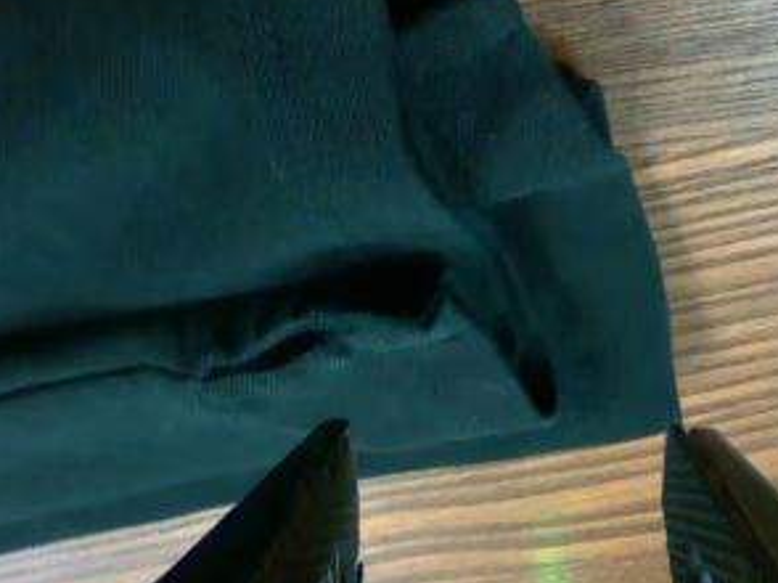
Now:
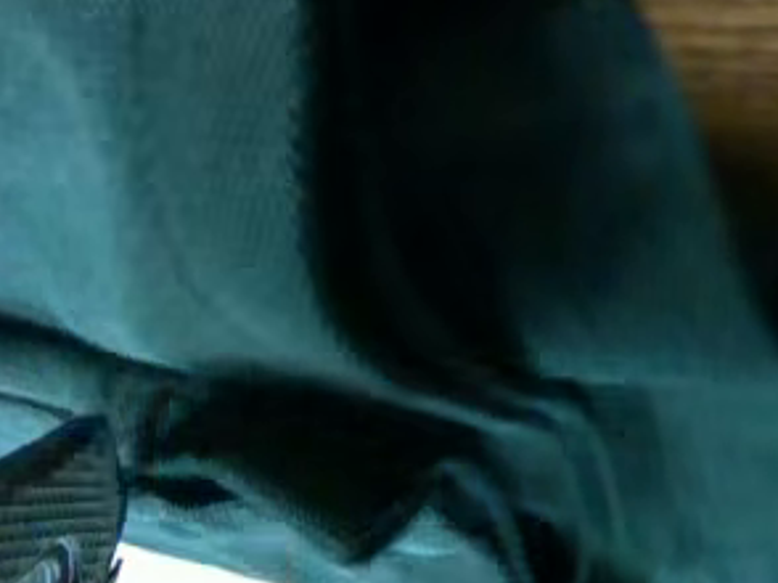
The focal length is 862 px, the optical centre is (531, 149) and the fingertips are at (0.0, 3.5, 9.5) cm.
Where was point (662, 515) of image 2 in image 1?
[551, 299]
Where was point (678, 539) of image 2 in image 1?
[563, 314]
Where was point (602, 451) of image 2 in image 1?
[511, 261]
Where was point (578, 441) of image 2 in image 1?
[499, 254]
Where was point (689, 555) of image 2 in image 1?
[571, 324]
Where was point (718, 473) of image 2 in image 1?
[578, 253]
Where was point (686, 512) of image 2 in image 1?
[566, 289]
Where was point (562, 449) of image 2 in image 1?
[491, 255]
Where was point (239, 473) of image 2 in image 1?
[329, 314]
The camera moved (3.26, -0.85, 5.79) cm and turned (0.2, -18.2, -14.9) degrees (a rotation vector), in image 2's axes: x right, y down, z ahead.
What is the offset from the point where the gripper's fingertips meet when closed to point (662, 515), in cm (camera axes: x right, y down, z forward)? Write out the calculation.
In image 1: (551, 299)
Lens distortion: small
With the camera's turn undone = (551, 299) rotated by (-0.2, 18.2, 14.9) degrees = (790, 347)
Disparity in y = 347 - 515 = -168 px
Pixels from centre = 347 - 149 = 198 px
Depth = (focal length * move down - pixels from centre * move ahead) / disparity = (862 * (-0.85) - 198 * 5.79) / (-168) = (-732.7 - 1146.42) / (-168) = -1879.12 / (-168) = 11.2 cm
Right of the camera = (x - centre x) * depth / focal length = (662 - 531) * 11.2 / 862 = 1.7 cm
Down from the camera = (y - centre y) * depth / focal length = (515 - 149) * 11.2 / 862 = 4.8 cm
Offset = (right, down, depth) - fingertips = (1.7, 4.8, 11.2) - (0.0, 3.5, 9.5) = (1.7, 1.3, 1.7) cm
Is that point where the fingertips would close? no
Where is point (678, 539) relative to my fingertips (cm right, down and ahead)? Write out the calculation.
In image 1: (563, 314)
Lens distortion: small
With the camera's turn undone = (563, 314) rotated by (-0.2, 18.2, 14.9) degrees = (799, 366)
Disparity in y = 366 - 539 = -173 px
Pixels from centre = 366 - 149 = 217 px
Depth = (focal length * move down - pixels from centre * move ahead) / disparity = (862 * (-0.85) - 217 * 5.79) / (-173) = (-732.7 - 1256.43) / (-173) = -1989.13 / (-173) = 11.5 cm
Right of the camera = (x - centre x) * depth / focal length = (678 - 531) * 11.5 / 862 = 2.0 cm
Down from the camera = (y - centre y) * depth / focal length = (539 - 149) * 11.5 / 862 = 5.2 cm
Offset = (right, down, depth) - fingertips = (2.0, 5.2, 11.5) - (0.0, 3.5, 9.5) = (2.0, 1.7, 2.0) cm
Is that point where the fingertips would close? no
